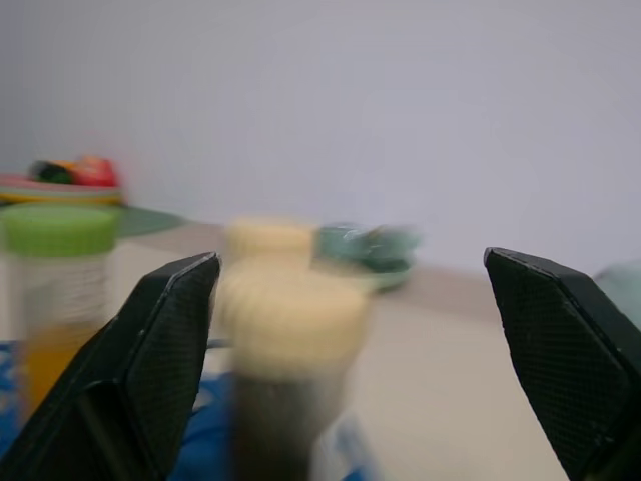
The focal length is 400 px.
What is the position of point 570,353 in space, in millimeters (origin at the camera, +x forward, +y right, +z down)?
(67, 43, 20)

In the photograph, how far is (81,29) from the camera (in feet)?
2.507

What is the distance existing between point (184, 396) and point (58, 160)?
91.5cm

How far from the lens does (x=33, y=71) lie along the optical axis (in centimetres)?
79.6

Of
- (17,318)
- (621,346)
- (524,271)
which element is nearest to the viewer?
(621,346)

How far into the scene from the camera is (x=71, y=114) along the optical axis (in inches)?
31.01

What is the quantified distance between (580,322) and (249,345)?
0.064 metres

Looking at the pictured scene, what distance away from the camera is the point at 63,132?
0.798 meters

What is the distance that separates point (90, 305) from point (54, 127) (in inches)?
33.68

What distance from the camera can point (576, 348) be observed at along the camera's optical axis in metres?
0.065

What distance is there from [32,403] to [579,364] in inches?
6.31

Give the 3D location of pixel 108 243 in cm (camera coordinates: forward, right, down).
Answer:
(12.9, -6.9, 0.2)

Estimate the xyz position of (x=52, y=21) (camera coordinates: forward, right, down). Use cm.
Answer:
(77.4, -52.6, -42.7)

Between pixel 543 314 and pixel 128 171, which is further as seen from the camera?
pixel 128 171

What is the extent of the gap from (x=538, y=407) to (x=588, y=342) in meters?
0.022

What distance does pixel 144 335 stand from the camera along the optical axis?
0.203ft

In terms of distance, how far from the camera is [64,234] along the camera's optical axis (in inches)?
4.60

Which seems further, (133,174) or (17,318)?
(133,174)

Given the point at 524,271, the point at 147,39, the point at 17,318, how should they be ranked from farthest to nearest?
the point at 147,39 > the point at 17,318 > the point at 524,271

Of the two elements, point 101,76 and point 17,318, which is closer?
point 17,318

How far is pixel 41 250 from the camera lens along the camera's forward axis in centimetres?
11.6

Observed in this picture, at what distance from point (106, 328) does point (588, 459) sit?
0.264 feet

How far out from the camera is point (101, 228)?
4.90 inches
